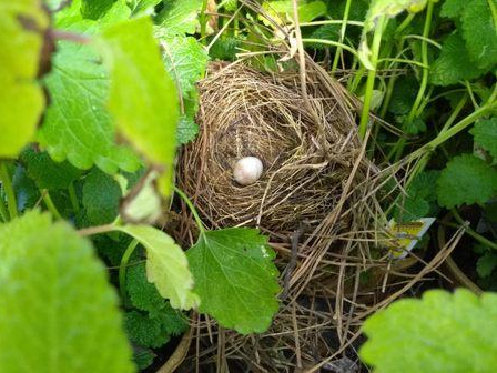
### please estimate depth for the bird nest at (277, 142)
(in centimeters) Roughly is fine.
Looks like 64 cm.

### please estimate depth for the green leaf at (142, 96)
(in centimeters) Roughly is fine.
Looks like 32 cm.

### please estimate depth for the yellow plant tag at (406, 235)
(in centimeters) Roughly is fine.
Looks like 61 cm.

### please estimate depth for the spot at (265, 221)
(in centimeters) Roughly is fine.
Looks like 60 cm.

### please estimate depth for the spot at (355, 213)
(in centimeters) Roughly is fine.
Looks like 61 cm.

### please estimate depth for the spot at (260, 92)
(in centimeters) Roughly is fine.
Looks like 65 cm.

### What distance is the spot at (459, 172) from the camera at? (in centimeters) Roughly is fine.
The spot at (459, 172) sits about 63 cm away.

